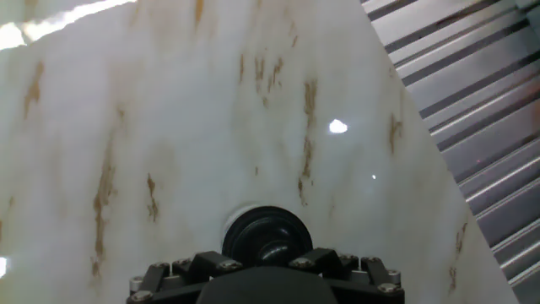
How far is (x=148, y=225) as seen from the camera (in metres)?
0.364

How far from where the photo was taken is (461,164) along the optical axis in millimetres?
406

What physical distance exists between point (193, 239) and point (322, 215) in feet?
0.424

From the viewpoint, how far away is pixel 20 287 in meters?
0.347

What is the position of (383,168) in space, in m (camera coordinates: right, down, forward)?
(0.115, 0.021, 0.395)

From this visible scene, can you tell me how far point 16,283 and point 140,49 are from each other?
0.245 m

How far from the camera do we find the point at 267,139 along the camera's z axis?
0.383 metres

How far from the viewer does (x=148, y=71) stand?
37.4 cm

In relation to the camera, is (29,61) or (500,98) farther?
(500,98)

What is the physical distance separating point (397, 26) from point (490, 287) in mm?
290

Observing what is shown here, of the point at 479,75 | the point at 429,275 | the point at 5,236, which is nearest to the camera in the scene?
the point at 5,236

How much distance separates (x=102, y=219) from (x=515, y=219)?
0.423 meters

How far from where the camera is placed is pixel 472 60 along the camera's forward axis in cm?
41.9

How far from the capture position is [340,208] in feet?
1.268

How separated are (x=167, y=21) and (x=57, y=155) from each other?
166 millimetres

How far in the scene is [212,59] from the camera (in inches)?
15.05

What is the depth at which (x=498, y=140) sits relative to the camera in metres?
0.415

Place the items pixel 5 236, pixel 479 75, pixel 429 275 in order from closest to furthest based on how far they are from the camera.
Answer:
pixel 5 236 → pixel 429 275 → pixel 479 75

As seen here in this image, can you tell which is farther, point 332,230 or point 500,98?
point 500,98

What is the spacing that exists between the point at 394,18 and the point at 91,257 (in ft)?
1.275

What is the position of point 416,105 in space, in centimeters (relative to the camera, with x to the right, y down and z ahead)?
(15.2, -4.5, 40.5)

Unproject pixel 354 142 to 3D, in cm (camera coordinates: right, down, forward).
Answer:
(8.5, -0.6, 39.4)

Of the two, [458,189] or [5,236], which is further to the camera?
[458,189]
